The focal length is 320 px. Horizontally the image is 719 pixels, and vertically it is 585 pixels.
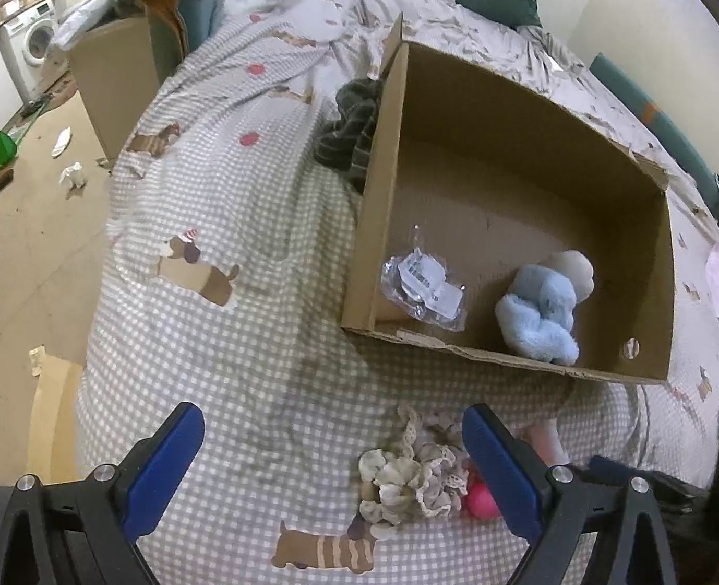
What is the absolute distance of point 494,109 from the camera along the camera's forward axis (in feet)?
0.656

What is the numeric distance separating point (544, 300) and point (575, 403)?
0.346 ft

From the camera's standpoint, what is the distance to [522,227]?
0.887ft

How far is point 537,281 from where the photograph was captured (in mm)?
220

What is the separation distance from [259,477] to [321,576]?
74 millimetres

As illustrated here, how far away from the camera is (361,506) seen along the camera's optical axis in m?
0.164

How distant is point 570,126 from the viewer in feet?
0.610

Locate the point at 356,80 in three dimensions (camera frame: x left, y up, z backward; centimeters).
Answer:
(-0.1, 21.9, -28.0)

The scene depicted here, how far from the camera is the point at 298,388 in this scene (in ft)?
0.613

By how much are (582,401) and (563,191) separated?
0.680 feet

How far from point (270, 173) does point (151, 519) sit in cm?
27.9

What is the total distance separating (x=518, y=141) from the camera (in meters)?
0.229

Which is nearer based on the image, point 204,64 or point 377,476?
point 377,476

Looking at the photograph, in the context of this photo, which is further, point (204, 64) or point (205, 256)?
point (204, 64)

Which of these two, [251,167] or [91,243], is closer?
[251,167]

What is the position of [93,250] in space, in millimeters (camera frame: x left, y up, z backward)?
(777, 139, -704)

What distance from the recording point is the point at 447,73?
0.177m

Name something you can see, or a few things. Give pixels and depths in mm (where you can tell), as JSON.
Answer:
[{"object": "clear plastic packet", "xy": [423, 283]}, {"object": "pink ball", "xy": [481, 500], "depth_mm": 169}, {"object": "open cardboard box", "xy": [373, 176]}, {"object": "light-blue plush toy", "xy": [543, 312], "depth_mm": 212}, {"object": "washing machine", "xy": [32, 41]}, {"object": "dark striped garment", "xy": [352, 124], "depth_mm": 267}]
